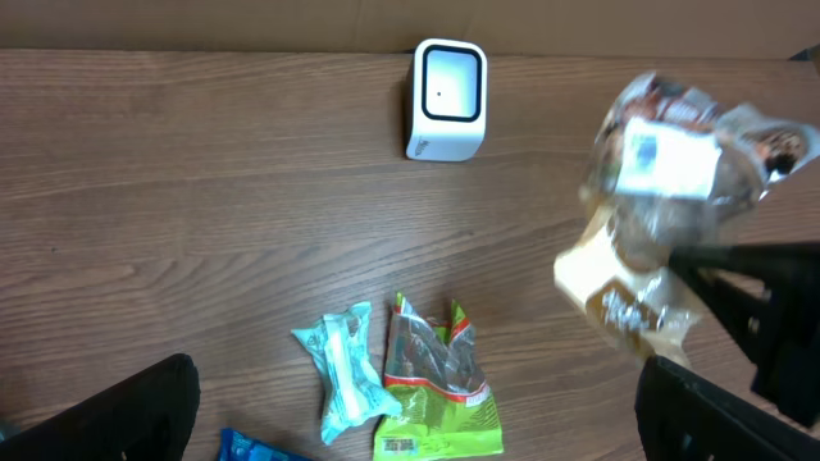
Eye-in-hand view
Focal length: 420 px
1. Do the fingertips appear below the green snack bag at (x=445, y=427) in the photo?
No.
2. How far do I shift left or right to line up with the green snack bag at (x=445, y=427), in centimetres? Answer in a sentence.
Measured sideways from the fingers, the position of the green snack bag at (x=445, y=427) is 3.4 centimetres to the right.
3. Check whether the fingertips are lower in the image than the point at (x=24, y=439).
No.
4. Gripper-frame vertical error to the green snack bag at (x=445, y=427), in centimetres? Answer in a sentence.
In the gripper frame, the vertical correction needed to align with the green snack bag at (x=445, y=427) is 29.6 centimetres down.
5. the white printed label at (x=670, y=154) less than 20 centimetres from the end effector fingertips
No.
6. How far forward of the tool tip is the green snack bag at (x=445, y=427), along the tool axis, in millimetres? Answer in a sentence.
The fingertips would draw even with the green snack bag at (x=445, y=427) after a forward move of 223 millimetres.
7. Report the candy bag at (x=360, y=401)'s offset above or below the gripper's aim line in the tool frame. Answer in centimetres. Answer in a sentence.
The gripper's vertical error to the candy bag at (x=360, y=401), expressed in its own frame, is 25.3 centimetres down.
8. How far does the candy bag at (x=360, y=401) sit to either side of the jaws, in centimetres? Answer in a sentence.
Centering the tool tip on the candy bag at (x=360, y=401) calls for a sideways translation of 5.0 centimetres to the left.
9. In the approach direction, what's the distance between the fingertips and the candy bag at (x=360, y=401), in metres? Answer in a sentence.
The axial distance from the jaws to the candy bag at (x=360, y=401) is 0.218 metres.
